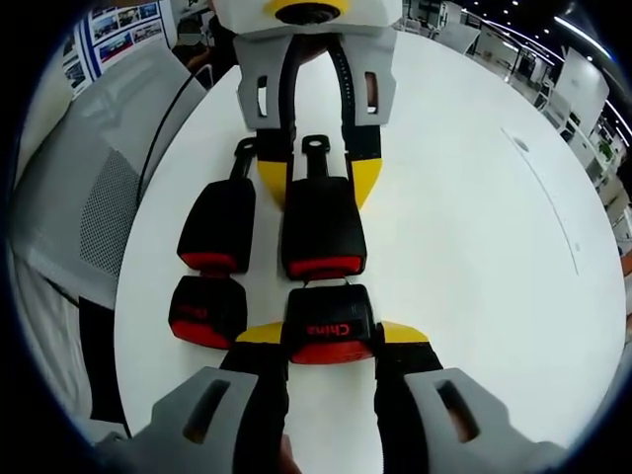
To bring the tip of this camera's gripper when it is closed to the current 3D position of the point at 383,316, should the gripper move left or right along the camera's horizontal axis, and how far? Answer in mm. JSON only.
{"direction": "right", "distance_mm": 38}

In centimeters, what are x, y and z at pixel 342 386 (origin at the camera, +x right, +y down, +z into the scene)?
(1.3, 9.6, 10.9)

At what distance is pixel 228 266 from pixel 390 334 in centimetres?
10.5

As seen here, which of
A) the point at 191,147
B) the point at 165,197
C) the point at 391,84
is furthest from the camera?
the point at 191,147

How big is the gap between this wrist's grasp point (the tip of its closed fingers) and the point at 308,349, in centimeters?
2.8

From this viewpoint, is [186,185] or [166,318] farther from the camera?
[186,185]

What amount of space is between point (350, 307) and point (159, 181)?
0.863ft

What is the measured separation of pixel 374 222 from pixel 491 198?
0.156 meters

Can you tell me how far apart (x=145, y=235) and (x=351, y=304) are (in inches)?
8.40

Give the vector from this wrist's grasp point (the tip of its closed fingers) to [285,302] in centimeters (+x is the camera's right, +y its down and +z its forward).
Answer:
(-2.8, -1.7, 1.1)

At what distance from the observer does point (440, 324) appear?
0.125 m

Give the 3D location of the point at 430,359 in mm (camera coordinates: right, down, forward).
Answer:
(45, 50, 67)

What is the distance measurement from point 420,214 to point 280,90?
14.6 centimetres

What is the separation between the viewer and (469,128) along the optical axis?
24.4cm

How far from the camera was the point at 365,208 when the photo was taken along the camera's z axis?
172mm

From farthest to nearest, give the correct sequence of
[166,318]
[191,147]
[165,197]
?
1. [191,147]
2. [165,197]
3. [166,318]

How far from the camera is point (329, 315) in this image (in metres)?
0.109

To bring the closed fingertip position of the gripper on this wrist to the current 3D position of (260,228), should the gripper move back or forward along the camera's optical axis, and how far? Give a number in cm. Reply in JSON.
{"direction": "forward", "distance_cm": 3.9}

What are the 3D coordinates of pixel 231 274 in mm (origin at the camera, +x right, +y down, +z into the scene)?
(-61, 25, 133)

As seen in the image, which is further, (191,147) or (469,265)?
(191,147)

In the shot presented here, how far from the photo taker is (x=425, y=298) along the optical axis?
13.5 cm

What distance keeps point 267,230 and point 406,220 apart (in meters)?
0.115

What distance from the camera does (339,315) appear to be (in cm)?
10.9

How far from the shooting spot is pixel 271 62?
0.271 ft

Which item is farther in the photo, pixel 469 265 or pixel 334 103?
pixel 334 103

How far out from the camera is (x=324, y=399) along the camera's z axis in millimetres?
105

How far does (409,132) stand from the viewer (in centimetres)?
22.6
